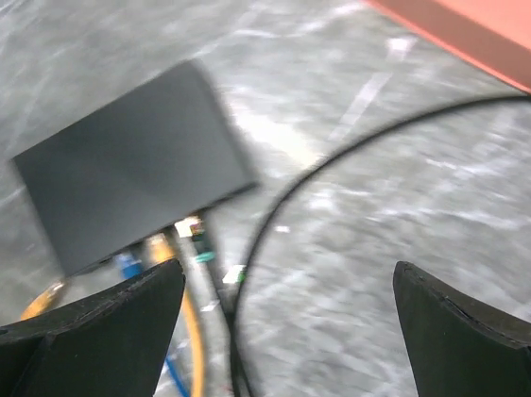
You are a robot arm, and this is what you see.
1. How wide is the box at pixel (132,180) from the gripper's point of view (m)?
I'd put it at 0.098 metres.
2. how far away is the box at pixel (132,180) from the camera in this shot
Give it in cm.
Roughly 26.5 centimetres.
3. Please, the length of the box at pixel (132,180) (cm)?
About 15.8 centimetres, I think.
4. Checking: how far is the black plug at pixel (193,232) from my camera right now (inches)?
Its depth is about 10.7 inches.
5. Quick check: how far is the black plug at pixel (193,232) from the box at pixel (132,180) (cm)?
Roughly 5.6 centimetres.
